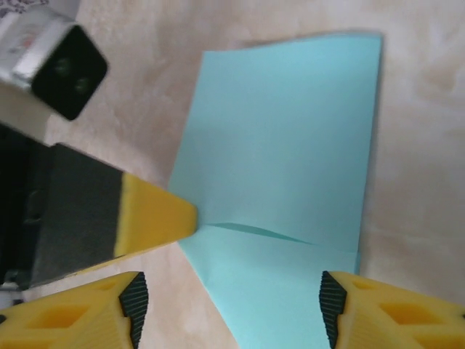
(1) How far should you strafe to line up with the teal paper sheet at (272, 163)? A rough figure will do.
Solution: Right by 2 cm
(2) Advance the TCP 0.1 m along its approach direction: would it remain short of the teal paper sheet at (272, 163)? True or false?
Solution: False
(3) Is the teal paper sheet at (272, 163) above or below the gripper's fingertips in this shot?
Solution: Above
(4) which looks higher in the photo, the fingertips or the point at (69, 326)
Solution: The fingertips
